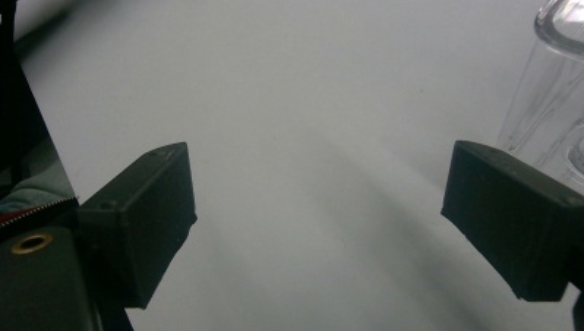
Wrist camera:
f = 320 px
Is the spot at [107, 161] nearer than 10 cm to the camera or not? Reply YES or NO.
NO
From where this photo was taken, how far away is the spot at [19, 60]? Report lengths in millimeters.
345 mm
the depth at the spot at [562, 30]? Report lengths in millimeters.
76 mm
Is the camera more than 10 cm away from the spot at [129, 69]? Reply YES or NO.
YES
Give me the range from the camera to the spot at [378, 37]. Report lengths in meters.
0.190 m
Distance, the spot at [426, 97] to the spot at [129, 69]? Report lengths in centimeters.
23.3 cm
